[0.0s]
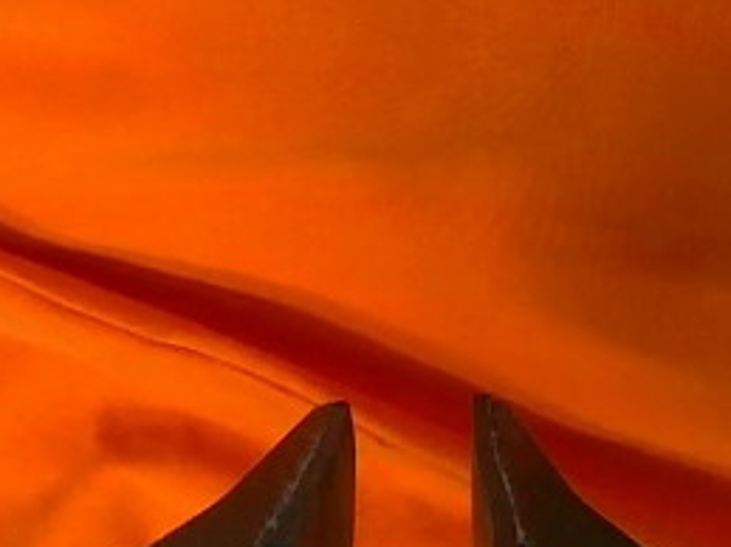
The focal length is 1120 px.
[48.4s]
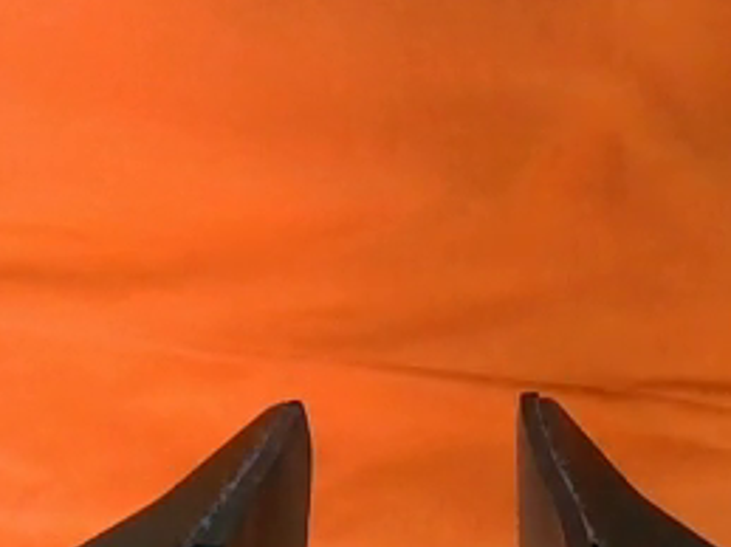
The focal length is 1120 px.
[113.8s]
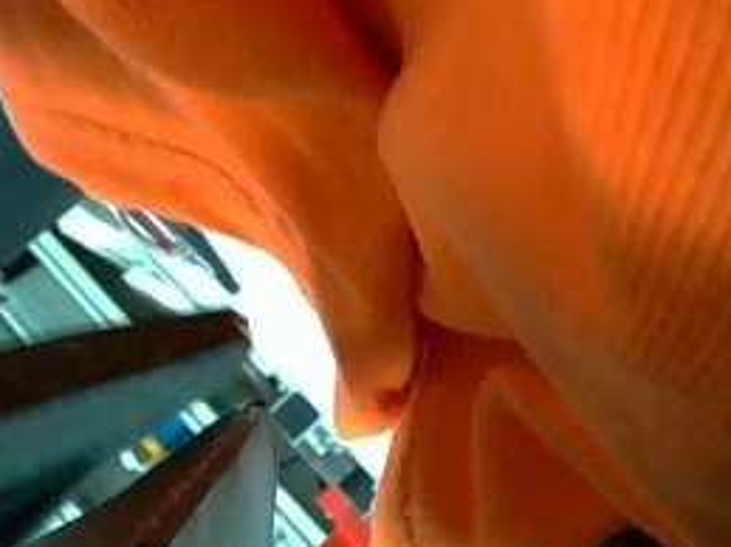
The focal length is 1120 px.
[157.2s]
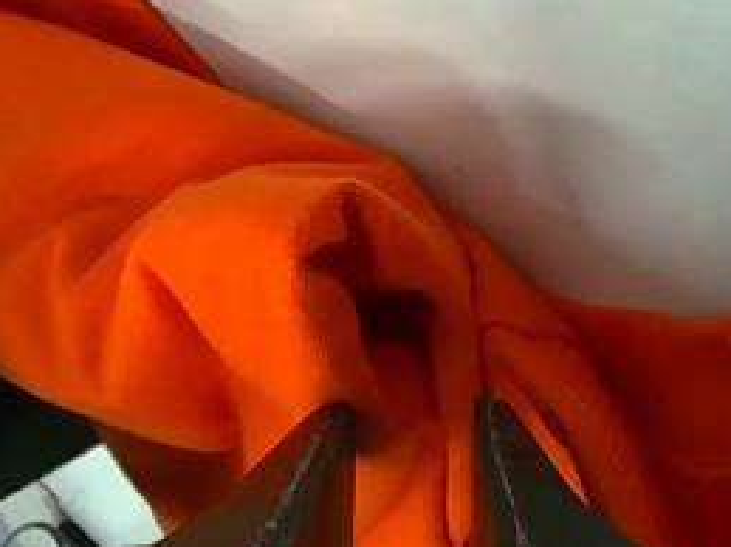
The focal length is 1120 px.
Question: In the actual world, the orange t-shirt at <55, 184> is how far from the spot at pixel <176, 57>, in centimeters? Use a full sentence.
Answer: In the real scene, the orange t-shirt at <55, 184> and the spot at pixel <176, 57> are separated by 4.1 cm, point to point.

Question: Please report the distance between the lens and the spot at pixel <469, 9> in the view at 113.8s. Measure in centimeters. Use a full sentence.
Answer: The camera's distance to the spot at pixel <469, 9> in the view at 113.8s comes out to 9.3 cm.

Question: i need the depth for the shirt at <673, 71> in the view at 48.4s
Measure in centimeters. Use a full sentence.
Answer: From the look of it, the shirt at <673, 71> in the view at 48.4s is 20.3 cm from the camera.

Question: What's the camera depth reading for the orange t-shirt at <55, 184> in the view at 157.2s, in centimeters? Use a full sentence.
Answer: The distance between the lens and the orange t-shirt at <55, 184> in the view at 157.2s is 19.0 cm.

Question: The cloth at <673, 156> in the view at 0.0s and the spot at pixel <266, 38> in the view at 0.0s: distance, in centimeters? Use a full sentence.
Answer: A string stretched from the cloth at <673, 156> in the view at 0.0s to the spot at pixel <266, 38> in the view at 0.0s would measure 6.3 cm.

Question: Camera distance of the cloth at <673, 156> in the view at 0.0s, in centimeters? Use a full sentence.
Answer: The camera sees the cloth at <673, 156> in the view at 0.0s at a depth of 14.7 cm.

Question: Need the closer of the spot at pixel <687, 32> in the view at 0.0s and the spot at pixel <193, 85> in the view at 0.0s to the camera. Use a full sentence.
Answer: In the depth comparison of the spot at pixel <687, 32> in the view at 0.0s and the spot at pixel <193, 85> in the view at 0.0s, the closer one is the spot at pixel <687, 32> in the view at 0.0s.

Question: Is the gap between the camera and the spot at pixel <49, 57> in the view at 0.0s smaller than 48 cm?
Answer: yep

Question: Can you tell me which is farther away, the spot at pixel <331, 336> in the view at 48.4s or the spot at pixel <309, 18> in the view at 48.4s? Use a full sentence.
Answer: Comparing how far the spot at pixel <331, 336> in the view at 48.4s and the spot at pixel <309, 18> in the view at 48.4s are from the camera, the farther is the spot at pixel <331, 336> in the view at 48.4s.

